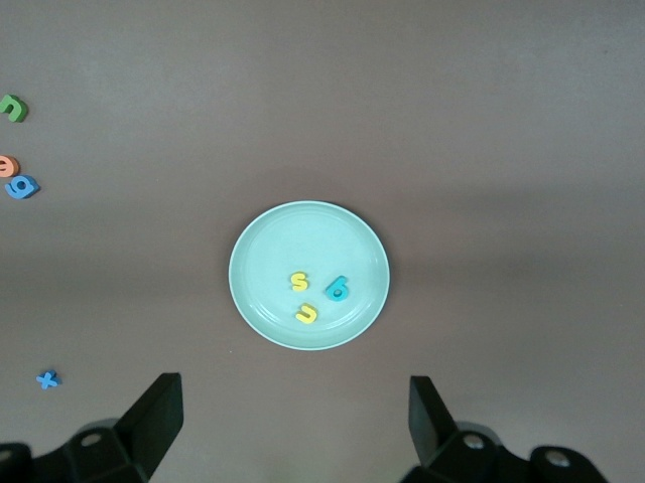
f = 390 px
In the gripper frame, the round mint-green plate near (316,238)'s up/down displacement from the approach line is 27 mm up.
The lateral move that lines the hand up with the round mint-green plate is 4 mm right.
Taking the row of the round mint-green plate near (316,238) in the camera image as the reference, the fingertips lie below it.
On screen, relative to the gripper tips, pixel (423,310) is higher.
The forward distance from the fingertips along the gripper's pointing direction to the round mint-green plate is 327 mm.
